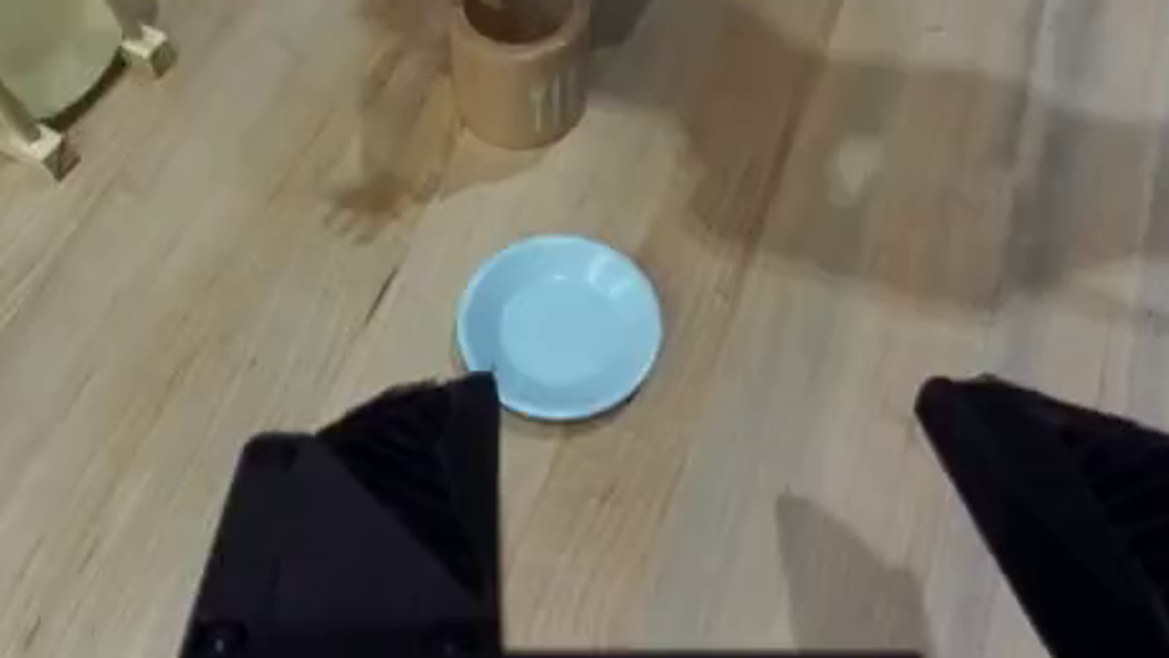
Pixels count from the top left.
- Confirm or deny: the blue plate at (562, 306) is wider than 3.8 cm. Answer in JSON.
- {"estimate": true}
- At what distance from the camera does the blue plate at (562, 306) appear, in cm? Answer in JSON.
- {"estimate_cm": 36.8}
